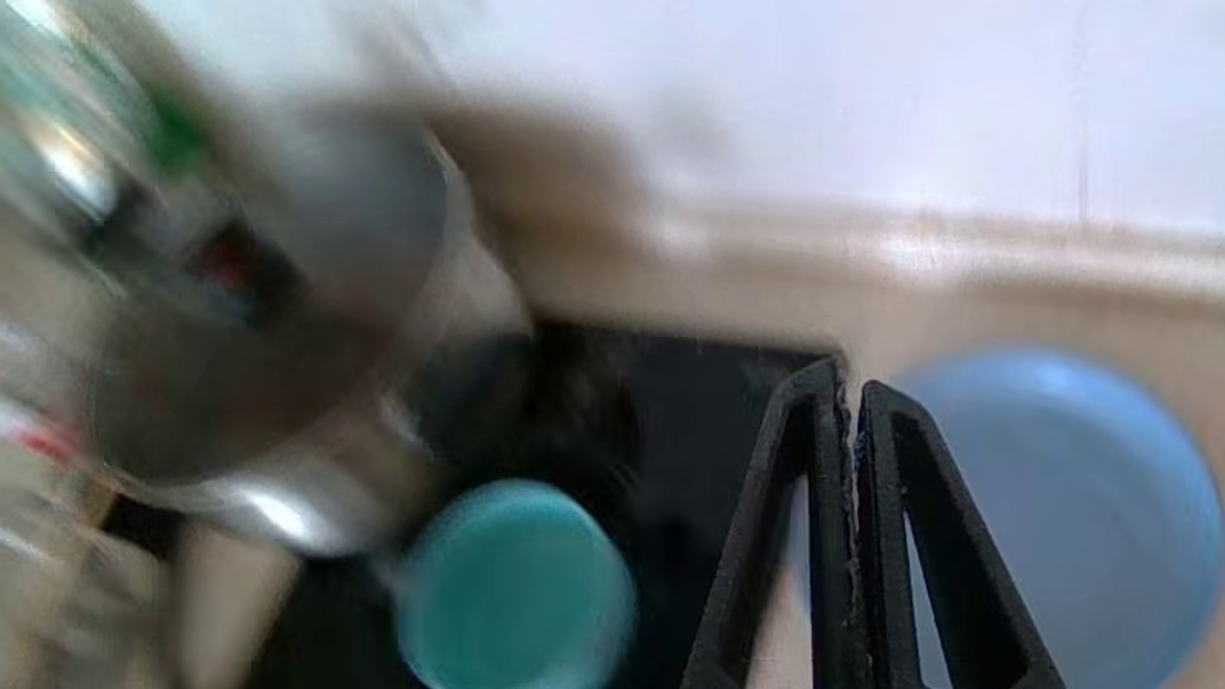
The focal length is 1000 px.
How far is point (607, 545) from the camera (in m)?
0.505
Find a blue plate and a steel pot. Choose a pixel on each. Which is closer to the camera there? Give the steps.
Blue plate: pixel (1094, 527), depth ≈ 47.6 cm
Steel pot: pixel (219, 291), depth ≈ 55.2 cm
Depths: 47.6 < 55.2
Closer: blue plate
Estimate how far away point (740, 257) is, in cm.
60.3
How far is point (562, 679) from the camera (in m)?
0.477
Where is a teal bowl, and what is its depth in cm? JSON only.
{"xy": [516, 599], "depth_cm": 53.7}
